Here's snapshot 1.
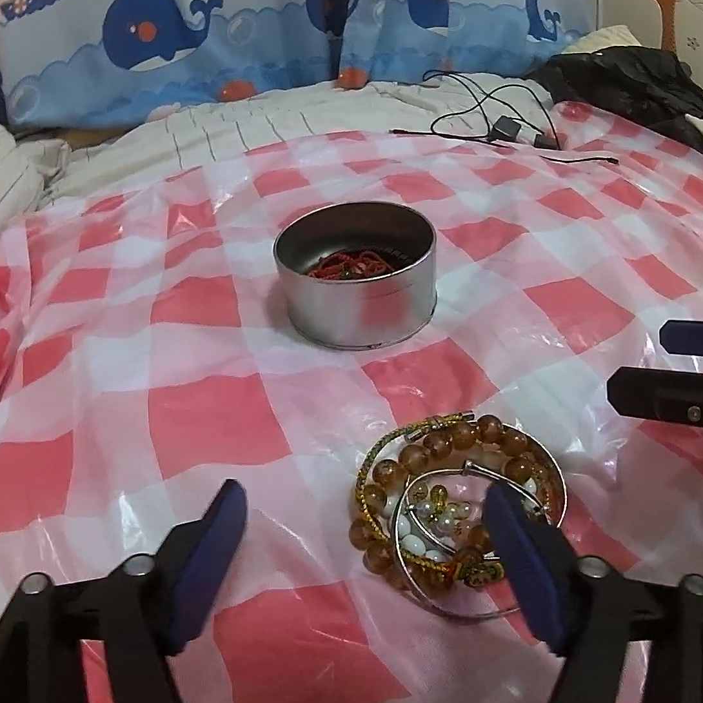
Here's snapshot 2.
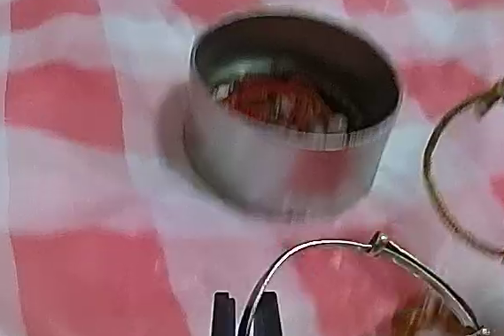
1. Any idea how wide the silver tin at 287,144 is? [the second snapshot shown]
3.5 inches
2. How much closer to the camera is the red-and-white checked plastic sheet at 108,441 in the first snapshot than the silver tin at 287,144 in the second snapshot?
2.6 inches
